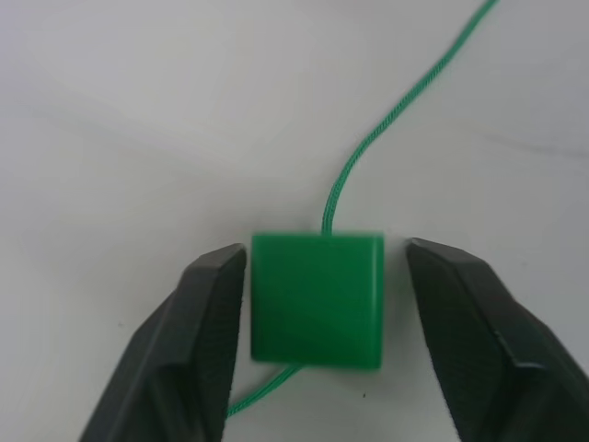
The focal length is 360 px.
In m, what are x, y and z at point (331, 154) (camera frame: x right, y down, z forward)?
(0.012, -0.020, 0.110)

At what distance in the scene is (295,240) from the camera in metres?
0.083

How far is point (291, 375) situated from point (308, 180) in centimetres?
5.5

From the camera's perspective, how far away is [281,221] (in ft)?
0.358

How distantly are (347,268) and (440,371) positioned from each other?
29 millimetres

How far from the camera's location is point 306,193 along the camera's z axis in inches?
4.30

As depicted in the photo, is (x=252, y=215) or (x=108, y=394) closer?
(x=108, y=394)

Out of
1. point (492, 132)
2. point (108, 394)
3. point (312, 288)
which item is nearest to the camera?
point (108, 394)

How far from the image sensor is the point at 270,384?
0.091m

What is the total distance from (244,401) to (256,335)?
0.075 ft

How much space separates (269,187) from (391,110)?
0.044 m

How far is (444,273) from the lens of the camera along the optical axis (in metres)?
0.073

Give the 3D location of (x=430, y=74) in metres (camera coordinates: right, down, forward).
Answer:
(0.041, -0.044, 0.109)

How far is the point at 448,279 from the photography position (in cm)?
7.2

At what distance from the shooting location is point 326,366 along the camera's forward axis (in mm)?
77

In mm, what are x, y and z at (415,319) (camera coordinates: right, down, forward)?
(31, 25, 93)

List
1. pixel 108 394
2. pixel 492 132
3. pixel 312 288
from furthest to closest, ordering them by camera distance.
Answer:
1. pixel 492 132
2. pixel 312 288
3. pixel 108 394

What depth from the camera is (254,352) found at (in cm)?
8.3

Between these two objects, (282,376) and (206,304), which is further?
(282,376)

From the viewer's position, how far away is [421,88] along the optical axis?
10.9 cm
